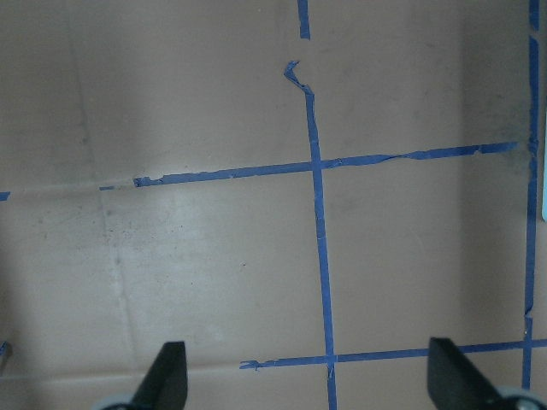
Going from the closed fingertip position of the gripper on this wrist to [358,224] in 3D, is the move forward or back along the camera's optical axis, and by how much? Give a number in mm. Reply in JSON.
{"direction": "forward", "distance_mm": 296}

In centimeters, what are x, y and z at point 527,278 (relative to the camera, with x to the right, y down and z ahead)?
(29.3, 9.0, 46.3)

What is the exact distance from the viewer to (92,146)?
0.447 meters

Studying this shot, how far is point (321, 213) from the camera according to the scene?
0.454 m

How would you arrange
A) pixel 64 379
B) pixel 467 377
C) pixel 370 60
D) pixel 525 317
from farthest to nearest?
pixel 64 379 > pixel 525 317 > pixel 370 60 > pixel 467 377

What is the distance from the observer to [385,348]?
1.591ft

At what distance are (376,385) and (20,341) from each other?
45.4 centimetres

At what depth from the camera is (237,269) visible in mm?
471

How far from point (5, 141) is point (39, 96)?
67 millimetres

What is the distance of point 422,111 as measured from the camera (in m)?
0.429

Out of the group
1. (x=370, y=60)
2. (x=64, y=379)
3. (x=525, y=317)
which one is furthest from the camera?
(x=64, y=379)

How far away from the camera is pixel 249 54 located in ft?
1.388

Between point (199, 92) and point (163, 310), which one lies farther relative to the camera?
point (163, 310)

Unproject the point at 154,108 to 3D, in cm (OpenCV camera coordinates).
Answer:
(-13.8, -10.4, 43.7)

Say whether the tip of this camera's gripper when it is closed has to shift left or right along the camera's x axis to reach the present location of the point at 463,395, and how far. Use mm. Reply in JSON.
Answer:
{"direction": "right", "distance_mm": 44}

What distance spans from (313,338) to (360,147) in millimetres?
238

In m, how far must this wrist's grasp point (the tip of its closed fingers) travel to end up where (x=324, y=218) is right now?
0.302

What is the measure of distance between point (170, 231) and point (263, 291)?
5.20 inches

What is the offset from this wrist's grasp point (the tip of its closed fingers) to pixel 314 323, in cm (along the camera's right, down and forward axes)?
(3.2, 8.7, 32.2)

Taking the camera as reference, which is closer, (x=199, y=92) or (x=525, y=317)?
(x=199, y=92)

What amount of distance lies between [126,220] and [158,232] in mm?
39

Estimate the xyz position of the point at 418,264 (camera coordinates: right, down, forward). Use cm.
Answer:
(16.4, 7.3, 46.3)

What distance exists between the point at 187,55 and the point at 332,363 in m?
0.400

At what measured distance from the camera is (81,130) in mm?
444

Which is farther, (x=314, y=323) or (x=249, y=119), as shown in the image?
(x=314, y=323)

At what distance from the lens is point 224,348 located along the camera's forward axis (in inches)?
19.33

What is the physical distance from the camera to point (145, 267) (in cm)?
47.3
